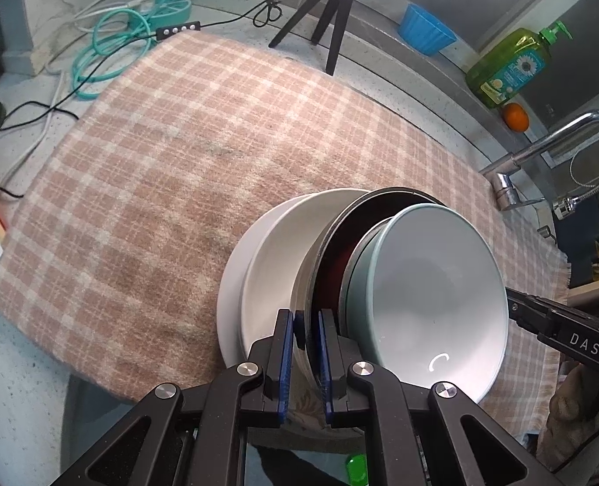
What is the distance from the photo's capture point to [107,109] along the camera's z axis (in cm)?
20.2

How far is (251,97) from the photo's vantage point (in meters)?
0.26

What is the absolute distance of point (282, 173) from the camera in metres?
0.24

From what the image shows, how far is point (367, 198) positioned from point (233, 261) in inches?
3.94

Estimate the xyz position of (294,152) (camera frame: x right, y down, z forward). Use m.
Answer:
(-0.005, -0.088, 0.253)

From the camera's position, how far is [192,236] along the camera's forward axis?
202 mm

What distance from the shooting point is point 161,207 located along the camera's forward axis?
200 millimetres

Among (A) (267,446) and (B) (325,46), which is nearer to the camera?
(A) (267,446)

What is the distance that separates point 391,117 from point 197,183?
0.28m

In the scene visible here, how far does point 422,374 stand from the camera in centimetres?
12.4

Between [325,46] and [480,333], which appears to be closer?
[480,333]

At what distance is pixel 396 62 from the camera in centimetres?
38.6

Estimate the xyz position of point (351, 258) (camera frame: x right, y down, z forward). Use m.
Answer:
(0.024, 0.007, 0.123)

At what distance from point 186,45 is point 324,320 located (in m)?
0.36

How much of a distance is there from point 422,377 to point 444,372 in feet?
0.05

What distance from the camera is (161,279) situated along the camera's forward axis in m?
0.18

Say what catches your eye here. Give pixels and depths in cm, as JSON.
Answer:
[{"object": "plaid cloth", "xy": [159, 167], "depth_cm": 20.9}]

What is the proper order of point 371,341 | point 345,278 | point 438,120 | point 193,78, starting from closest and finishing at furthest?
1. point 371,341
2. point 345,278
3. point 193,78
4. point 438,120
